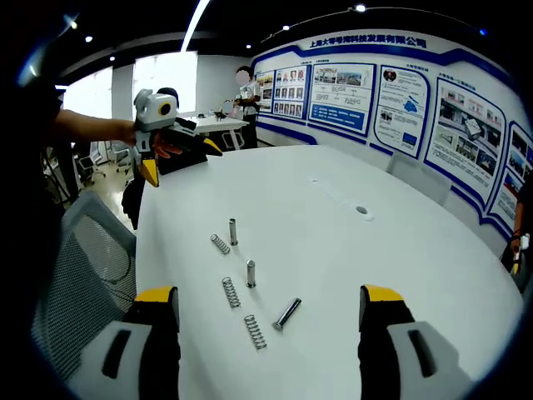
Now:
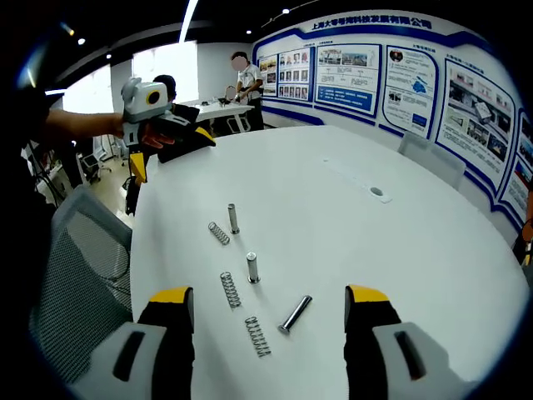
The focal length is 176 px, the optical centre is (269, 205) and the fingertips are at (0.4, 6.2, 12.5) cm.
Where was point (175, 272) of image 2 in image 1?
[179, 277]
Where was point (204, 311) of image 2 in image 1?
[207, 311]
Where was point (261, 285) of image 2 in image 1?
[257, 289]
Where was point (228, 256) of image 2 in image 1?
[228, 264]
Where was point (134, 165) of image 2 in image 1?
[147, 170]
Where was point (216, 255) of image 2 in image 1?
[218, 263]
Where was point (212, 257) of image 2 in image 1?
[214, 265]
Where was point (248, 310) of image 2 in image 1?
[246, 310]
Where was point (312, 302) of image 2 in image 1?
[301, 304]
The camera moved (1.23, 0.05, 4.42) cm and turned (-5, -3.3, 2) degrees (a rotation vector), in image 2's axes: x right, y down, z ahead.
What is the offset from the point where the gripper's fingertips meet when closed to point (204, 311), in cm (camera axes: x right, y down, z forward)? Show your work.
Same point in image 1: (207, 311)
Lens distortion: too large to triangulate
Estimated depth ≈ 19.0 cm
Right of the camera ≈ -8.6 cm
Down from the camera ≈ 13.9 cm
Offset = (right, down, depth) - fingertips = (-8.6, 13.9, 19.0) - (0.4, 6.2, 12.5) = (-9.0, 7.7, 6.5) cm
Is that point where the fingertips would close? no
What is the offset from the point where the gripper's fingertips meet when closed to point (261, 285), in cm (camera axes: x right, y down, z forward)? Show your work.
Same point in image 1: (257, 289)
Lens distortion: too large to triangulate
Estimated depth ≈ 22.8 cm
Right of the camera ≈ -1.2 cm
Down from the camera ≈ 11.1 cm
Offset = (right, down, depth) - fingertips = (-1.2, 11.1, 22.8) - (0.4, 6.2, 12.5) = (-1.6, 4.9, 10.3) cm
Is that point where the fingertips would close? no
